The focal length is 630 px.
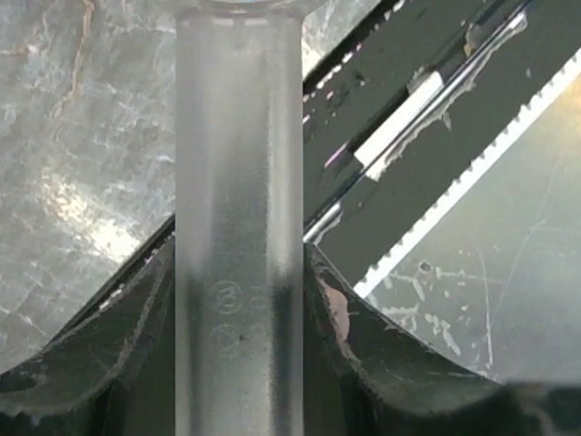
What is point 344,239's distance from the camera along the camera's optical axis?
1.253 feet

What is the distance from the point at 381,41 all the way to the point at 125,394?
314mm

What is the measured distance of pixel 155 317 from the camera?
0.097 metres

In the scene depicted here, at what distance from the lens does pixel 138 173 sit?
320 mm

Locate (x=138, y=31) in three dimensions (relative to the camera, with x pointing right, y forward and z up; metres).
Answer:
(-0.074, 0.294, 0.091)

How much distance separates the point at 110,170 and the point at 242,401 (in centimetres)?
22.1

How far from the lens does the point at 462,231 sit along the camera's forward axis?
420mm

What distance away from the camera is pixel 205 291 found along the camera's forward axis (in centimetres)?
11.4

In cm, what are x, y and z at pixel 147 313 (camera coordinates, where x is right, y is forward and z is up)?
(-2.2, 9.8, -1.5)

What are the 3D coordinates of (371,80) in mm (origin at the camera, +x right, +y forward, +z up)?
(46, 356, 79)

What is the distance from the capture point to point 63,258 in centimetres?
31.9

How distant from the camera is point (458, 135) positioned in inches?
15.37

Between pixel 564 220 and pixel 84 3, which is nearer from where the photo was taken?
pixel 84 3

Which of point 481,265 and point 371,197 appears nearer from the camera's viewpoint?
point 371,197

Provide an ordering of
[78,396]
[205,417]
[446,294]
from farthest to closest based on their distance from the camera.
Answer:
[446,294] > [205,417] > [78,396]

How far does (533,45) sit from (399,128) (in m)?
0.102

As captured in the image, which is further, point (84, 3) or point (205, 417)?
point (84, 3)

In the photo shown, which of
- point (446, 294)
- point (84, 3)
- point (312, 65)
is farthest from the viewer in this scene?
point (446, 294)

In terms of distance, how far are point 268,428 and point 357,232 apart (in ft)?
0.895

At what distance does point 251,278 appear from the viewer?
115 millimetres

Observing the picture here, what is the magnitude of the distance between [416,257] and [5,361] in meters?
0.252

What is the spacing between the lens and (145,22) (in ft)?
0.964

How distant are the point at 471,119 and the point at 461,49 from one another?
44 mm
